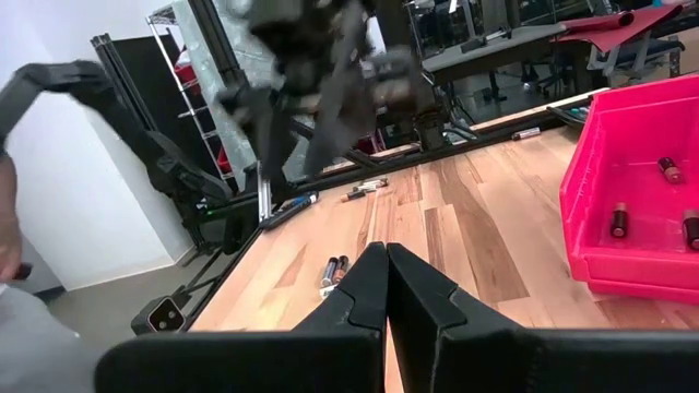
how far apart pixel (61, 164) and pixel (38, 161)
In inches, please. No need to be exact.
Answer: Just about 6 in.
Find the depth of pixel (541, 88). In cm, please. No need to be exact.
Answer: It's about 327 cm away.
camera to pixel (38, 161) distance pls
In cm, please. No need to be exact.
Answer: Pixel (38, 161) sits about 252 cm away.
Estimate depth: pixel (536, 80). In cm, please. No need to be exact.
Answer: I'd estimate 326 cm.
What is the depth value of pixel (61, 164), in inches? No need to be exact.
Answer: Its depth is about 99 in.
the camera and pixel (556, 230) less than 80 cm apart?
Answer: yes
